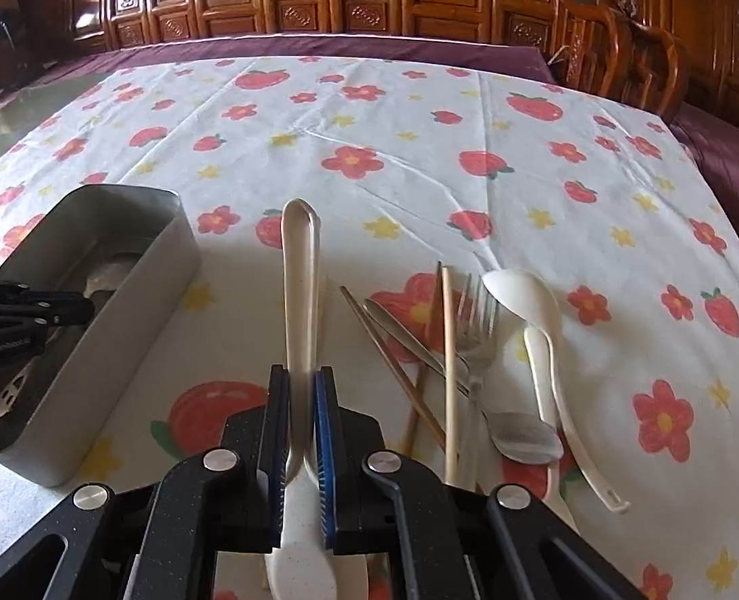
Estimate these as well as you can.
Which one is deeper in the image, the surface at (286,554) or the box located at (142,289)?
I'd go with the box located at (142,289).
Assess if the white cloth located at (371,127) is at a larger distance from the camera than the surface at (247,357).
yes
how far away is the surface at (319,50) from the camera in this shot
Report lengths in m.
Estimated at 0.937 metres.
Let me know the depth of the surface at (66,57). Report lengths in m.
It's roughly 1.245 metres from the lens.
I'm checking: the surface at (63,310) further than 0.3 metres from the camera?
no
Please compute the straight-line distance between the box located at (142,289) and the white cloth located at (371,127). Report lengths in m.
About 0.305 metres, straight-line.
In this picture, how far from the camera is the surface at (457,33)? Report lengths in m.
That's 1.020 metres.
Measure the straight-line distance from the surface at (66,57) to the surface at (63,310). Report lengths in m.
I'd say 1.880 metres.
